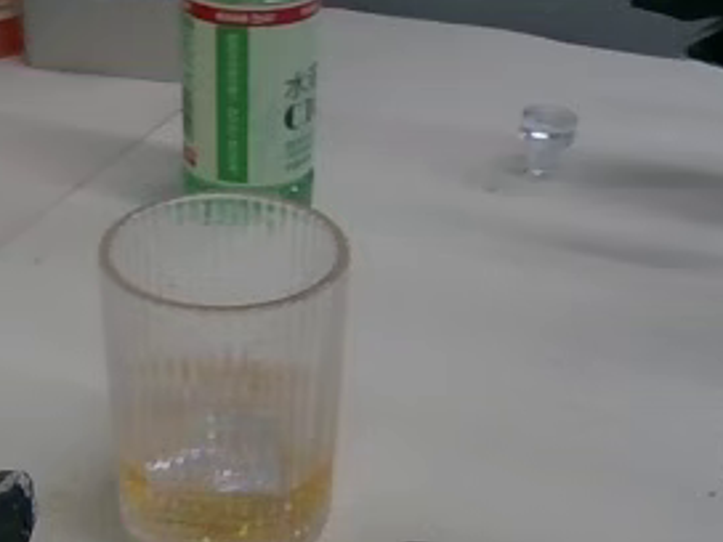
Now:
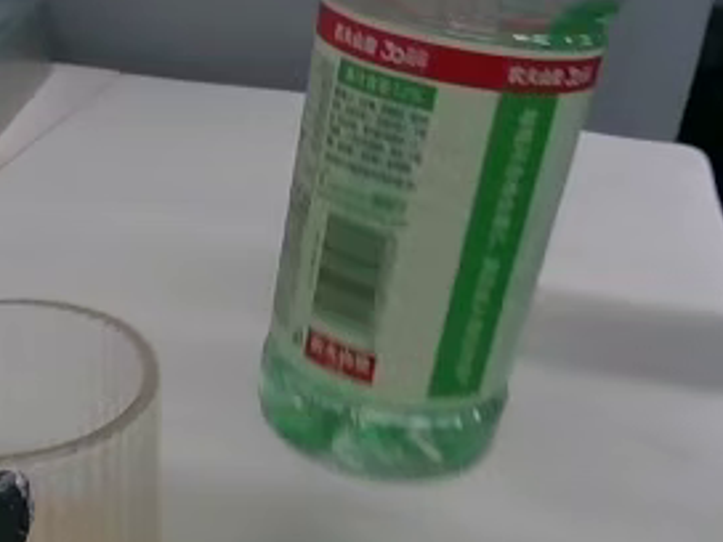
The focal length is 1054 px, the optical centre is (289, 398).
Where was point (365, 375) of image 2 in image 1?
moved
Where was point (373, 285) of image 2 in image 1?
moved
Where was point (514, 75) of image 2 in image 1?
moved
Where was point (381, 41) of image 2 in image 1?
moved
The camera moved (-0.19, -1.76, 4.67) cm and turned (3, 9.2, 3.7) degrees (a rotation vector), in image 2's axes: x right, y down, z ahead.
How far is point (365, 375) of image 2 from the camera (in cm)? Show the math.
Match in image 1: it moved, so can't triangulate
Estimated depth ≈ 25.8 cm
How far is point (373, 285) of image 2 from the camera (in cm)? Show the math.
Match in image 1: it moved, so can't triangulate
Estimated depth ≈ 23.9 cm
